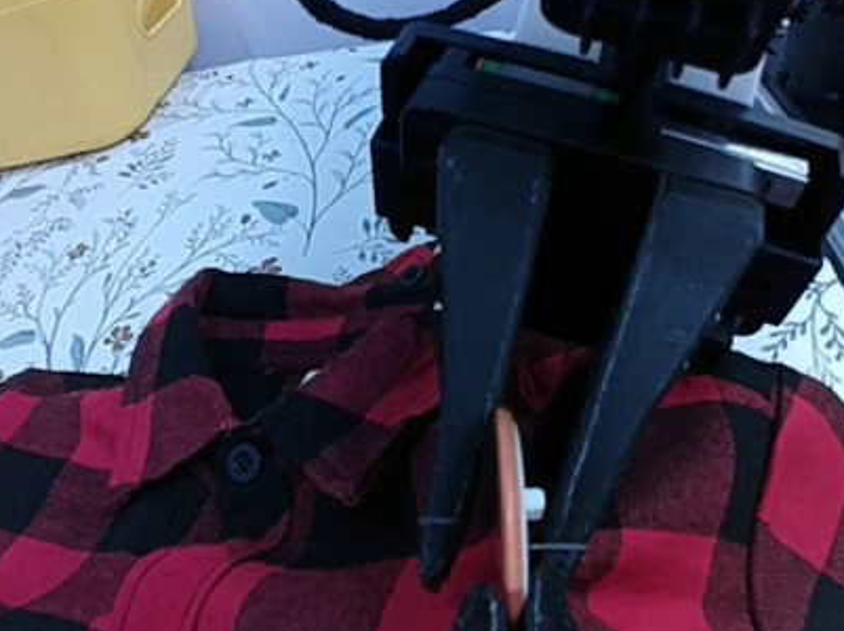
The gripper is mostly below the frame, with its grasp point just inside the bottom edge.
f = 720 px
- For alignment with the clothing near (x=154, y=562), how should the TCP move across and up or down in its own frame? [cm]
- Left: 9.4 cm, down: 5.7 cm
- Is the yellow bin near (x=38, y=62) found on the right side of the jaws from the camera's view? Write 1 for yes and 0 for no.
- 0
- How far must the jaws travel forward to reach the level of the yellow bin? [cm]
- 32.4 cm
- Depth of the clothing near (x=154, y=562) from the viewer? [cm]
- 16.0 cm
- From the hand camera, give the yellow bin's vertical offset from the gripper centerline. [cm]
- Up: 3.1 cm
